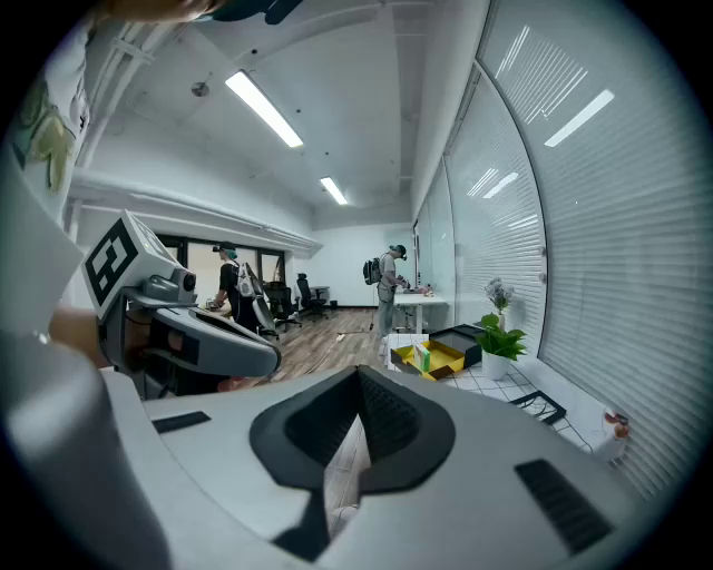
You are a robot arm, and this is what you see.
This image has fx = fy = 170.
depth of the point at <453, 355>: 60 centimeters
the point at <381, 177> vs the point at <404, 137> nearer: the point at <404, 137>
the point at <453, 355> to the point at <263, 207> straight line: 377 centimeters
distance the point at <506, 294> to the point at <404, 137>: 301 centimeters
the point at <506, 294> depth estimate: 64 centimeters
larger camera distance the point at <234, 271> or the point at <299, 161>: the point at <299, 161>
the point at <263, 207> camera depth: 294 centimeters
